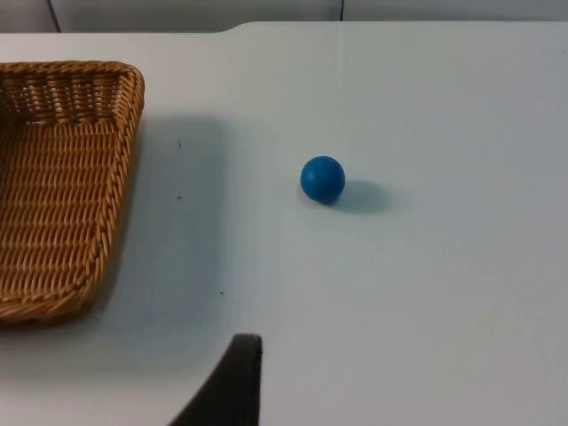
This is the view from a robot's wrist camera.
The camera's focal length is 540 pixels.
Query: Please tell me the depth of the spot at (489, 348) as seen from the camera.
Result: Approximately 42.1 cm.
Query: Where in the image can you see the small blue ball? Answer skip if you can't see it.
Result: (321, 177)
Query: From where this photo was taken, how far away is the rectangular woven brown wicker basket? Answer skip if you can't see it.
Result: That's 53.2 cm.
